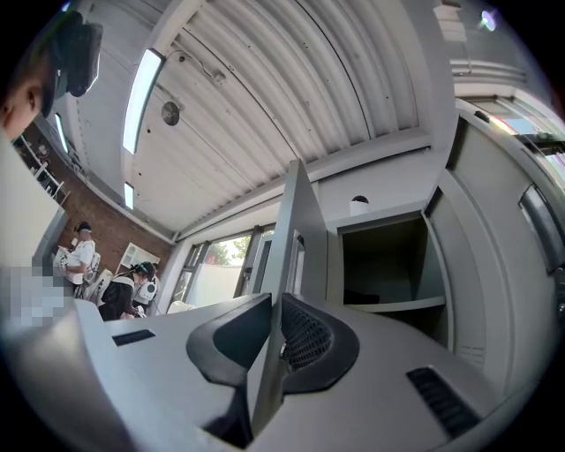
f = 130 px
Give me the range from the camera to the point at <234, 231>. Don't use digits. Eighty-eight inches.
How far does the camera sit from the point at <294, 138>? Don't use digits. Forty-four inches.
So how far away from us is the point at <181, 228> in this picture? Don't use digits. One hundred twenty-seven inches.
